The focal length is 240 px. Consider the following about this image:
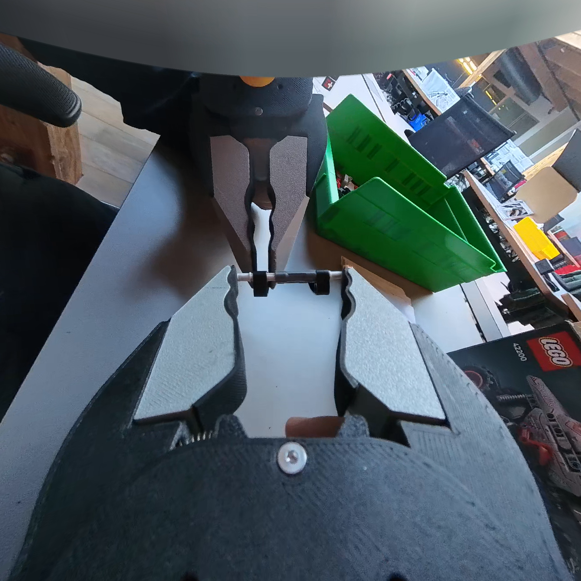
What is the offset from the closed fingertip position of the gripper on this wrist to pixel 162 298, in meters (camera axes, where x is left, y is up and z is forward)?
(0.092, -0.020, 0.024)

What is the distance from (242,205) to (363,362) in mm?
124

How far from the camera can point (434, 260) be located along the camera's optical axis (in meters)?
0.352

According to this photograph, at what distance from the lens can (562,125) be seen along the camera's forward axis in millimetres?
4884

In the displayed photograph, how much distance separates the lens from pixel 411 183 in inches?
18.21

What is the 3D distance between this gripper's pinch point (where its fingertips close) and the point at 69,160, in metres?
1.132

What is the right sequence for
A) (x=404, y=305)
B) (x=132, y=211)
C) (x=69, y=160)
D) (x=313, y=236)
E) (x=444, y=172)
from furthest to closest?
(x=444, y=172) > (x=69, y=160) > (x=404, y=305) > (x=313, y=236) > (x=132, y=211)

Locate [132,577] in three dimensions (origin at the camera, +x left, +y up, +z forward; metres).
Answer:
(0.024, -0.043, 0.036)

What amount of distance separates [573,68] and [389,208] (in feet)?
26.594

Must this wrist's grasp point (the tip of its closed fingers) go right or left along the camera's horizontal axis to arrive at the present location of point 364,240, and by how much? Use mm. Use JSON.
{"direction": "right", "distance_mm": 99}

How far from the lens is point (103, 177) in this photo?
1.046m

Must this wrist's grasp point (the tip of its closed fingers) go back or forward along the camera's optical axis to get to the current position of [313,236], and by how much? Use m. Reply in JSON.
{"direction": "forward", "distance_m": 0.166}

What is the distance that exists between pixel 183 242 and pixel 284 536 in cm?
20.7

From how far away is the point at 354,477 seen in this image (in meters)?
0.047

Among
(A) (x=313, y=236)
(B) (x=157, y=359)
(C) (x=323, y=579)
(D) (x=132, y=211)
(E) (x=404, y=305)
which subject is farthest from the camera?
(E) (x=404, y=305)

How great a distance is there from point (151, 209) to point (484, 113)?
1784 millimetres

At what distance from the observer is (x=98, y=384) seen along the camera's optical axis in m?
0.135

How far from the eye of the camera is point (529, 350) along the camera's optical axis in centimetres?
23.4

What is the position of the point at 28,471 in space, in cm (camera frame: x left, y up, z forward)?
(11.7, -8.1, 10.9)

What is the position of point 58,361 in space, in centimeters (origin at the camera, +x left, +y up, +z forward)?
(12.5, -3.8, 13.1)

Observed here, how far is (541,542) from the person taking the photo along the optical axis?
0.043m

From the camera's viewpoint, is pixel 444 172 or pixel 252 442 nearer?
pixel 252 442

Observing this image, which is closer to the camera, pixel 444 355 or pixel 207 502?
pixel 207 502

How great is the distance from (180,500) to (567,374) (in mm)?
310

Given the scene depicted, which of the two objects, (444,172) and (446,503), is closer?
(446,503)

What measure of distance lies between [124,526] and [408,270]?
406 mm

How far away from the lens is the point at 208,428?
6.7cm
